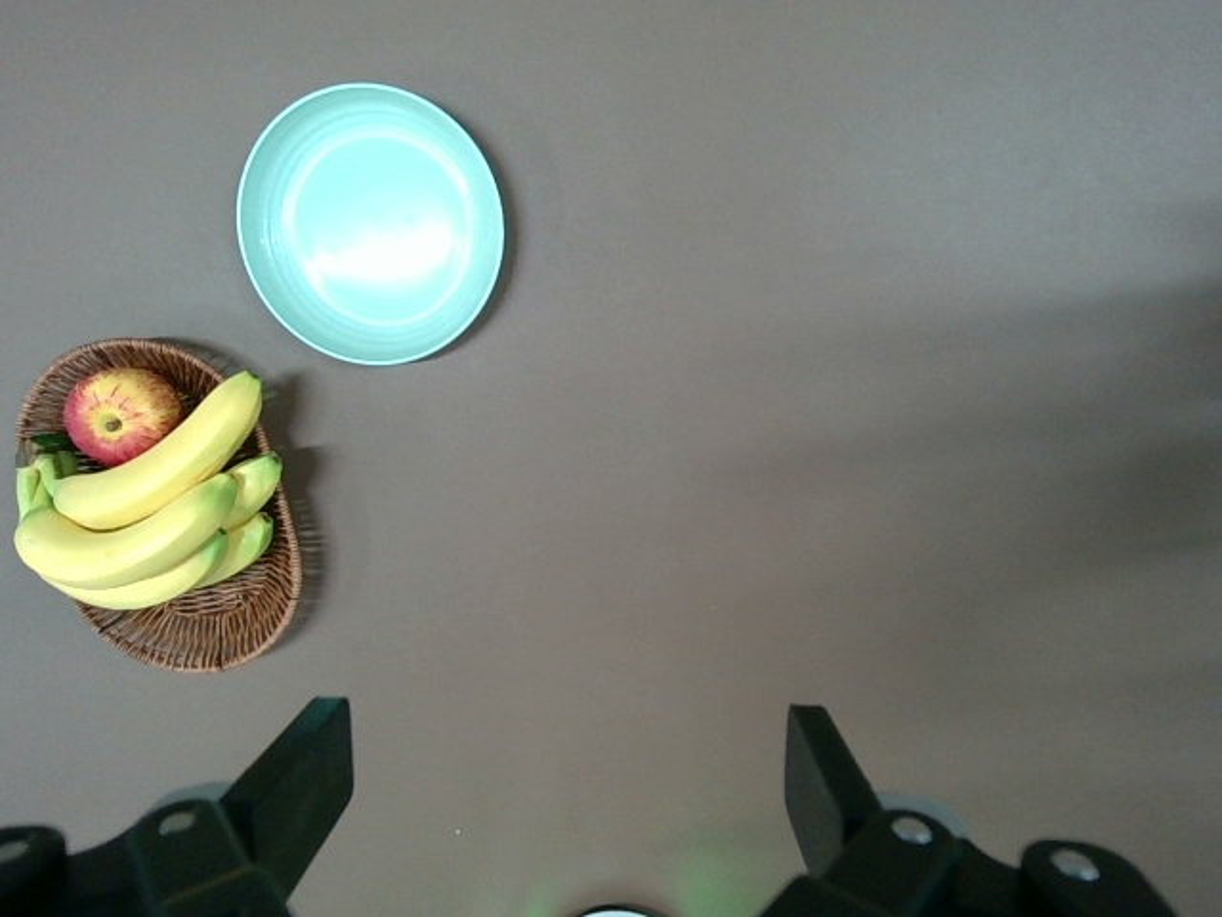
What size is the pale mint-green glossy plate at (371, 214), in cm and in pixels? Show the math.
Actual span ≈ 19.8 cm
Edges: (370, 85), (370, 363)
Span in the image = 363 - 85 = 278 px
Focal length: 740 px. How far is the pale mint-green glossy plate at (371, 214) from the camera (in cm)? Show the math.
Depth = focal length * actual span / span in the image = 740 * 19.8 / 278 = 52.7 cm
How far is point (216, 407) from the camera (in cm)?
53.0
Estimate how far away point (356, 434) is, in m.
0.601
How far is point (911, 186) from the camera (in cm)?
54.7
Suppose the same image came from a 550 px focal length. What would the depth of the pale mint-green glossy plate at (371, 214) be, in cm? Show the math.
Depth = focal length * actual span / span in the image = 550 * 19.8 / 278 = 39.2 cm
